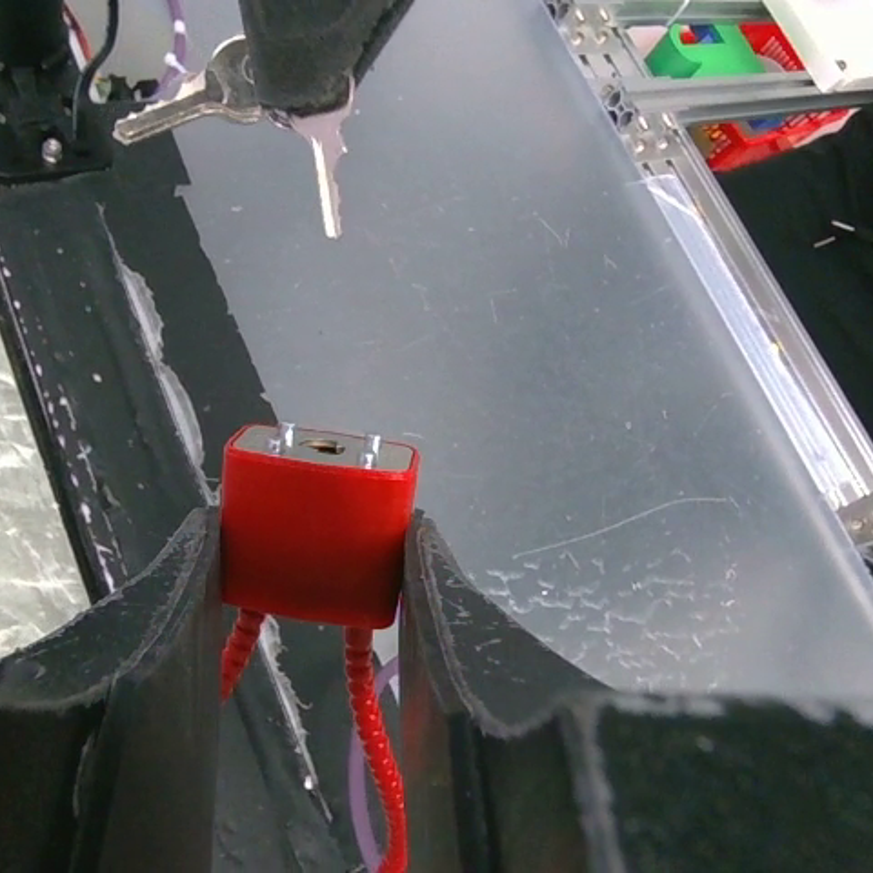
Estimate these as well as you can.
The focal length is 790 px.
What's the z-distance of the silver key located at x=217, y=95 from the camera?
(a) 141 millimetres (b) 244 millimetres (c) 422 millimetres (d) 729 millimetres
a
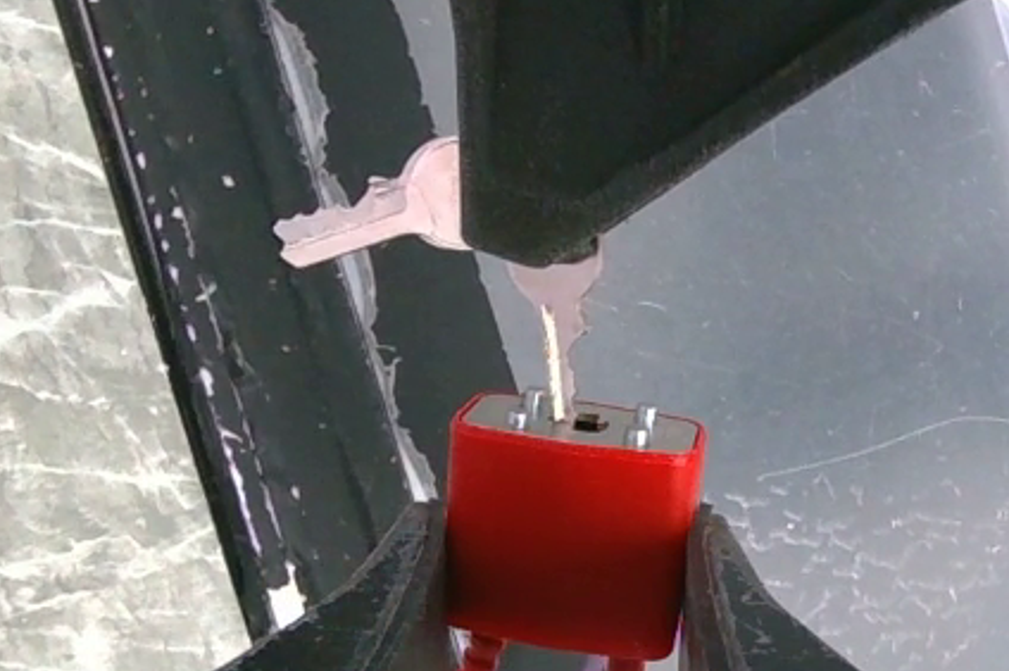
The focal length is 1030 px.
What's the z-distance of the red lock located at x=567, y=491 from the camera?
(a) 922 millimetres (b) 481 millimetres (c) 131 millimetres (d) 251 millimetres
c
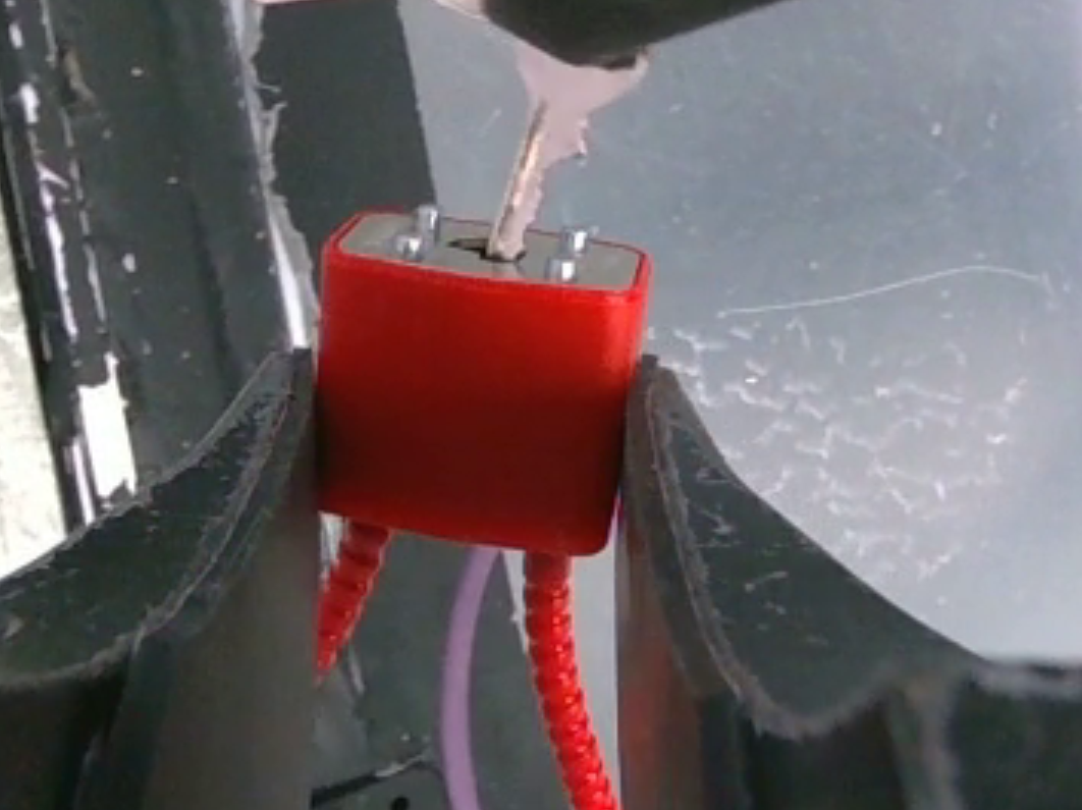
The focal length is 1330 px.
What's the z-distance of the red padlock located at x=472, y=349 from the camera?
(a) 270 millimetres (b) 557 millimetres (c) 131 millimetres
c
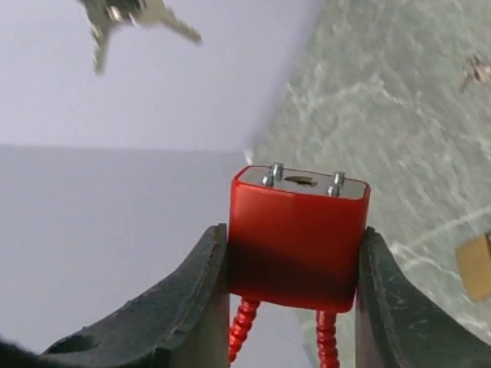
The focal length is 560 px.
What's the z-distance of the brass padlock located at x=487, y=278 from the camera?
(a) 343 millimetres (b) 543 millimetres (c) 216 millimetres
b
